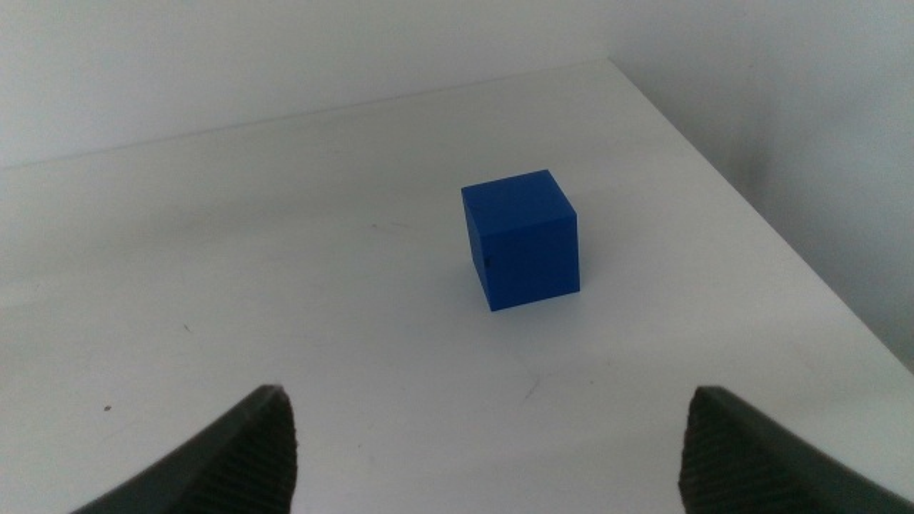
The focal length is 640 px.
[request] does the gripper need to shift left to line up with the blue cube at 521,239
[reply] Nope.
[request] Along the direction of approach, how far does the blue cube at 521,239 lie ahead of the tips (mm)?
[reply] 208
